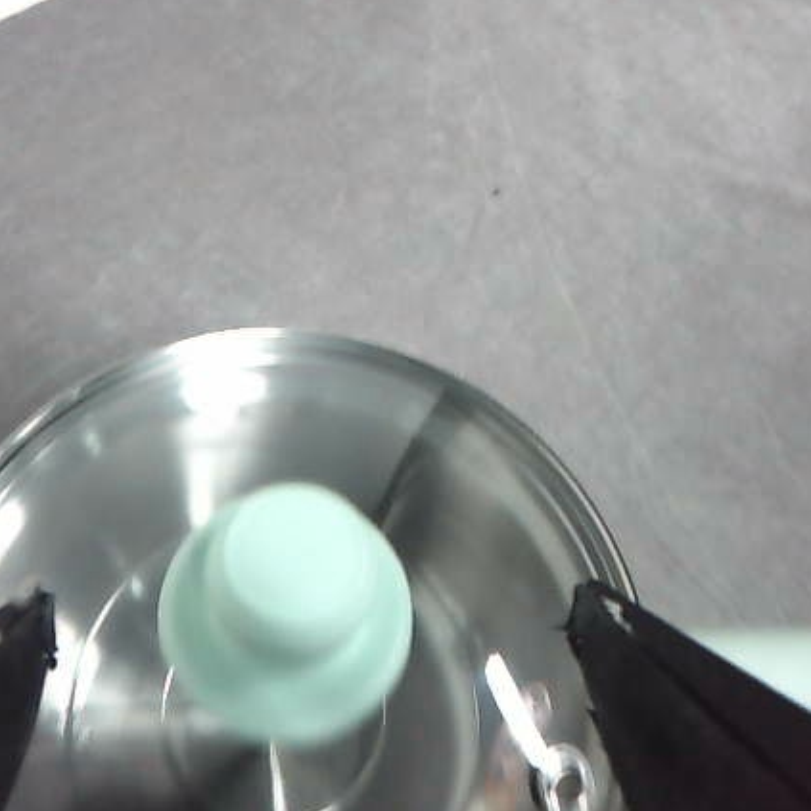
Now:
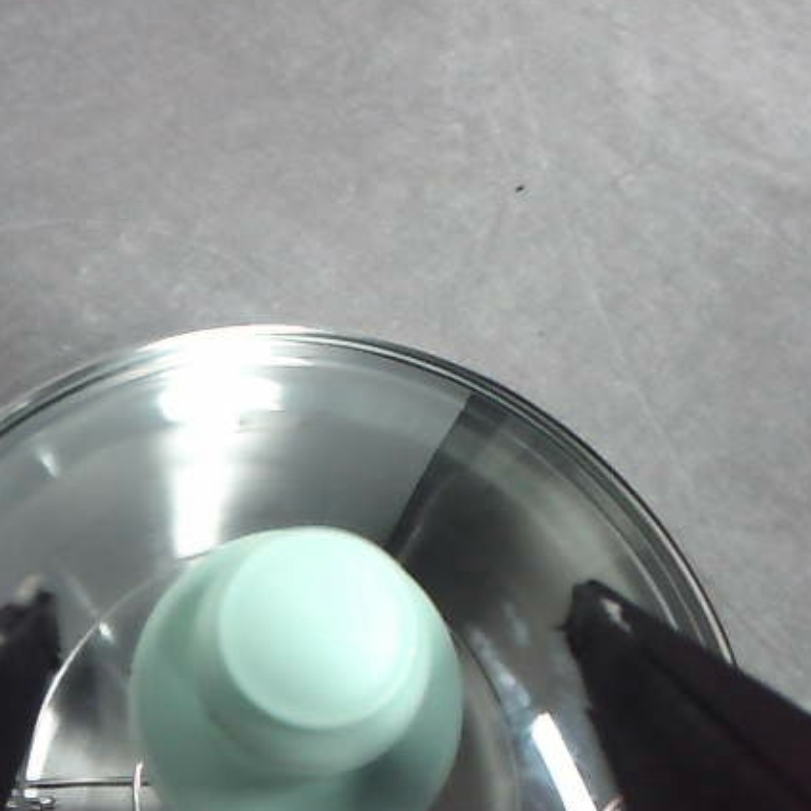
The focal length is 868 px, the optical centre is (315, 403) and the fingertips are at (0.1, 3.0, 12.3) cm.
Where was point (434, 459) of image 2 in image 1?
[411, 445]
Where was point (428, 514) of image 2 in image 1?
[409, 491]
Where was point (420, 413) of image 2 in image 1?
[399, 405]
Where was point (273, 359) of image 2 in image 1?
[269, 360]
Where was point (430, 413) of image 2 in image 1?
[407, 406]
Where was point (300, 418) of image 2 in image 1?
[294, 410]
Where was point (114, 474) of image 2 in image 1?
[143, 454]
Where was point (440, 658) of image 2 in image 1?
[392, 582]
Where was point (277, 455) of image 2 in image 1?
[275, 440]
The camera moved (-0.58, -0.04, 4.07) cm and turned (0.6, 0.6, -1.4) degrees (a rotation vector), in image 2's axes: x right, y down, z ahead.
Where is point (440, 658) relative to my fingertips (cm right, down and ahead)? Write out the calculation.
Match in image 1: (392, 582)
Lens distortion: small
With the camera's turn undone = (392, 582) rotated by (-0.6, -0.6, 1.4) degrees = (378, 593)
Disparity in y = 593 - 658 = -65 px
Pixels from centre = 593 - 403 = 190 px
Depth = (focal length * move down - pixels from centre * move ahead) / disparity = (868 * (-0.04) - 190 * 4.07) / (-65) = (-34.72 - 773.3) / (-65) = -808.02 / (-65) = 12.4 cm
Right of the camera = (x - centre x) * depth / focal length = (440 - 315) * 12.4 / 868 = 1.8 cm
Down from the camera = (y - centre y) * depth / focal length = (658 - 403) * 12.4 / 868 = 3.6 cm
From the fingertips = (right, down, depth) - fingertips = (1.8, 3.6, 12.4) - (0.1, 3.0, 12.3) = (1.7, 0.6, 0.1) cm
Between the fingers? yes
